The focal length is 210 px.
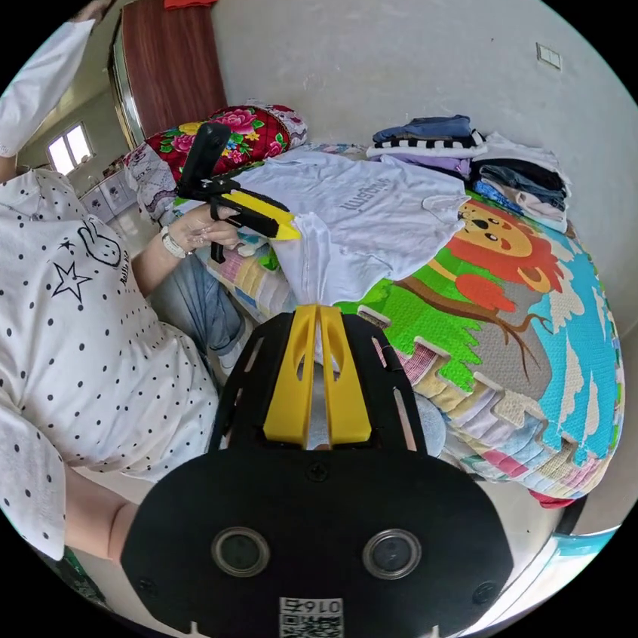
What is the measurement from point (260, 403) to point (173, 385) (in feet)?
0.904

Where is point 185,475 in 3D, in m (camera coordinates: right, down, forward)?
(-0.036, 0.043, 0.042)

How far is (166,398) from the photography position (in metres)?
0.238

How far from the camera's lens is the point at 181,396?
0.260 m

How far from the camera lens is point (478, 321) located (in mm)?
195

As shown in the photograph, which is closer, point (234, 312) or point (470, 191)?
point (470, 191)

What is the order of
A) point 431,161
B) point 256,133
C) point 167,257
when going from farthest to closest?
point 256,133 > point 431,161 > point 167,257

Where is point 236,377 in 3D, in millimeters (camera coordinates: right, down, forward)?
(-31, 22, 75)

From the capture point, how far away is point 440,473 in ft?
0.143

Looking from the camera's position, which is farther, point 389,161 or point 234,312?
point 234,312

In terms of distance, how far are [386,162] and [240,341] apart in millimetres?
765

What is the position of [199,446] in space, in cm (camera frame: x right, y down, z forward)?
(-18.0, 19.5, 26.0)

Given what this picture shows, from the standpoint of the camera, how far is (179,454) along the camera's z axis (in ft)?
0.779

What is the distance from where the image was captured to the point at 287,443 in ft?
0.196

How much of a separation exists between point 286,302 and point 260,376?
0.738ft

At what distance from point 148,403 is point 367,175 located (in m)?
0.692

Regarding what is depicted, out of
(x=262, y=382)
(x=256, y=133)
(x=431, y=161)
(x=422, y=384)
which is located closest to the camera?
(x=262, y=382)

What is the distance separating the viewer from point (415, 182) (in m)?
0.442

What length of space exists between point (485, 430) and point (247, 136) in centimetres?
115.6

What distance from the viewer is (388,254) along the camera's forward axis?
10.62 inches

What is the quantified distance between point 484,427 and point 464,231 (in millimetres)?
318

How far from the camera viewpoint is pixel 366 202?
0.388 meters

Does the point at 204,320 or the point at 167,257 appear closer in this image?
the point at 167,257
